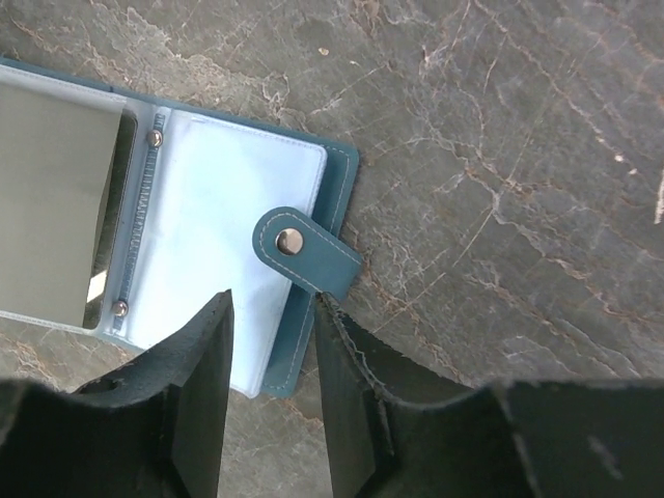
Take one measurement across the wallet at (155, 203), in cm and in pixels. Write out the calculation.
Real span ≈ 10.3 cm
Endpoints: (120, 344), (181, 103)
Span in the image = √((181 - 120)² + (344 - 103)²) = 249 px
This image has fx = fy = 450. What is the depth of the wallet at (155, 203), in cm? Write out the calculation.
Distance from the camera = focal length × real span / span in the image = 450 × 10.3 / 249 = 18.6 cm
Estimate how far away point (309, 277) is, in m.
0.157
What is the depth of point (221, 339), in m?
0.114
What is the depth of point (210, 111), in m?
0.171
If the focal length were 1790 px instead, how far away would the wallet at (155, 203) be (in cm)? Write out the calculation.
Distance from the camera = focal length × real span / span in the image = 1790 × 10.3 / 249 = 74.0 cm
